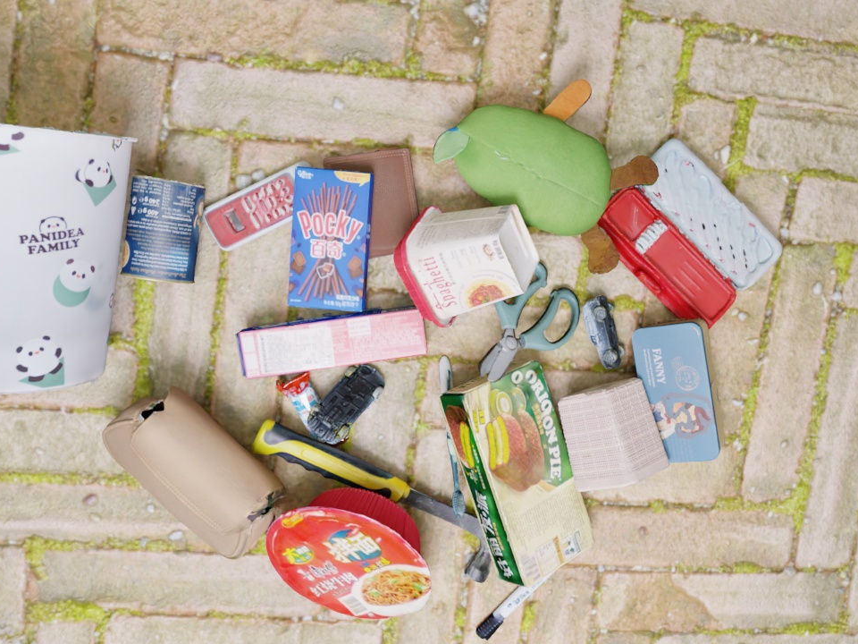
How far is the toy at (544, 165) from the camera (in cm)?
94.2
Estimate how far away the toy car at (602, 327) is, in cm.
99.3
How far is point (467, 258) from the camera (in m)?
0.844
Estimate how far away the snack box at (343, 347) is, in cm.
94.3
